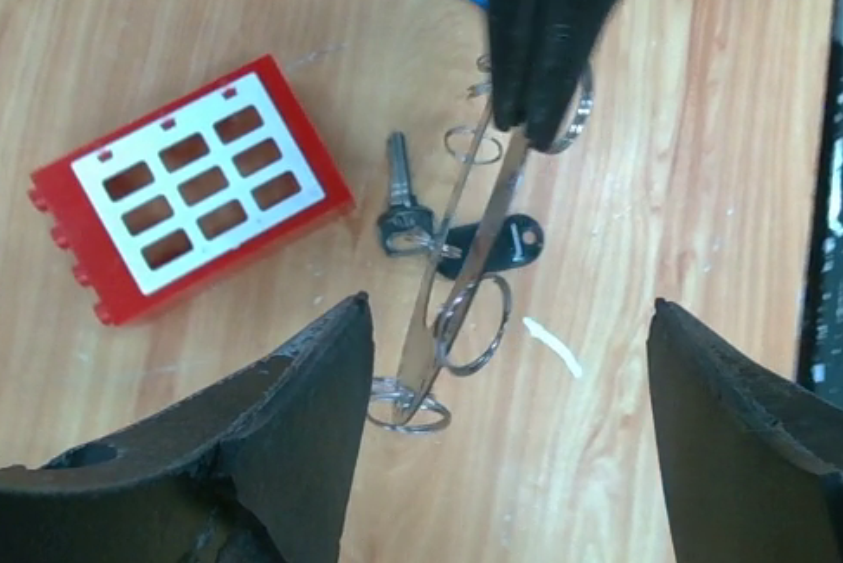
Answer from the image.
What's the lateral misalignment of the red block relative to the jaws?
11 centimetres left

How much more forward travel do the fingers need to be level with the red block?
10 centimetres

